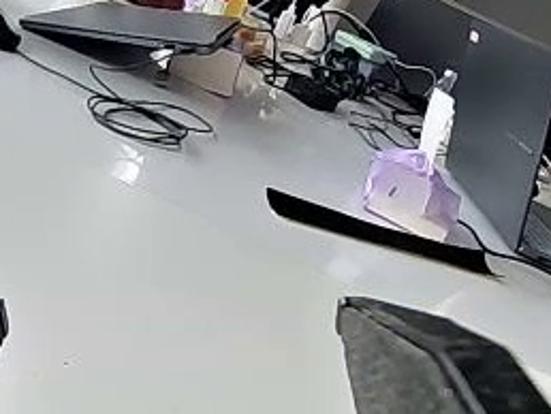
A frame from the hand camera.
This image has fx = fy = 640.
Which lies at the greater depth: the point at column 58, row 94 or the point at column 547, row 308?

That's the point at column 547, row 308.

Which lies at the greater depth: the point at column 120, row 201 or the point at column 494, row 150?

That's the point at column 494, row 150.

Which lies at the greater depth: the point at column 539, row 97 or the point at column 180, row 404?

That's the point at column 539, row 97.

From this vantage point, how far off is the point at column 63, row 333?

About 31.2 centimeters from the camera.

